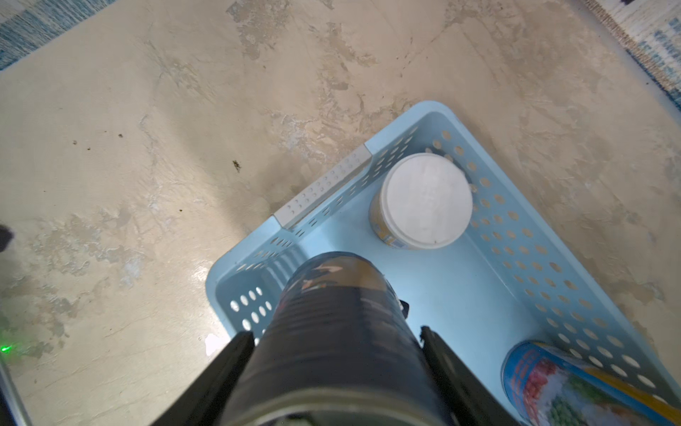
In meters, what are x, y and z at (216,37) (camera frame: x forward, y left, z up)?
(0.280, 0.141, 0.189)

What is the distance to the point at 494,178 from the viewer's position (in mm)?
180

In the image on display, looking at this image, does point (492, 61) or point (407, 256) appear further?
point (492, 61)

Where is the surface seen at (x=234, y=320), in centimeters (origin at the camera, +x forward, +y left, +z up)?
(16.3, 7.0, -7.0)

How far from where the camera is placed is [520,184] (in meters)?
0.26

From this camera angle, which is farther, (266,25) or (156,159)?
(266,25)

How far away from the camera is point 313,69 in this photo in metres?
0.28

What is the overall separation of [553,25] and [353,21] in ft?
0.77

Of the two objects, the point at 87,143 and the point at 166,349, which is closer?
the point at 166,349

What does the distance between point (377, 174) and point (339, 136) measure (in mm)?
63

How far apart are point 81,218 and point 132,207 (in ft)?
0.18

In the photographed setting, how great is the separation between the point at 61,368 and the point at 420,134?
0.40 meters

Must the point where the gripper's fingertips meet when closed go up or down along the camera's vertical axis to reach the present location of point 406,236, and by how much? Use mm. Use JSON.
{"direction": "up", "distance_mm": 33}

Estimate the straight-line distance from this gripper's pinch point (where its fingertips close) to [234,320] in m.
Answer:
0.10

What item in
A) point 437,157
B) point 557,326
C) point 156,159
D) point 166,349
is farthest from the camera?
point 156,159

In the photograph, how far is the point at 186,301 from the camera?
0.792 ft

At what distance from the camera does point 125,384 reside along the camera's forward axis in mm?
231

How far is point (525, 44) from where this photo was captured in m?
0.28

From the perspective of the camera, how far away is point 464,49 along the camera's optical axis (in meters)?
0.28

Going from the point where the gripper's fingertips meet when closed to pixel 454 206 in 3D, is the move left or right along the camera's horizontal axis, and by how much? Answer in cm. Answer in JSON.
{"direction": "right", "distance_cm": 8.7}

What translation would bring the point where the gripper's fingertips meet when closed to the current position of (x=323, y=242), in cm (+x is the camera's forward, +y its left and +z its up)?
(15.0, 1.4, 2.0)

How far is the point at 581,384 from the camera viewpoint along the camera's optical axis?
168 mm

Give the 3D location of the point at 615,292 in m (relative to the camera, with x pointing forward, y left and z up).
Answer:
(0.241, -0.282, -0.077)

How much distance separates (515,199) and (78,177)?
41.9 centimetres

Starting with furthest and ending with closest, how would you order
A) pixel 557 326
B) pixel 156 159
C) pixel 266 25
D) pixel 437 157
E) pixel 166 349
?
pixel 266 25 > pixel 156 159 > pixel 166 349 > pixel 557 326 > pixel 437 157

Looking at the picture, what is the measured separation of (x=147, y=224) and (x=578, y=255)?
450mm

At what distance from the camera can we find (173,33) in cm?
28.1
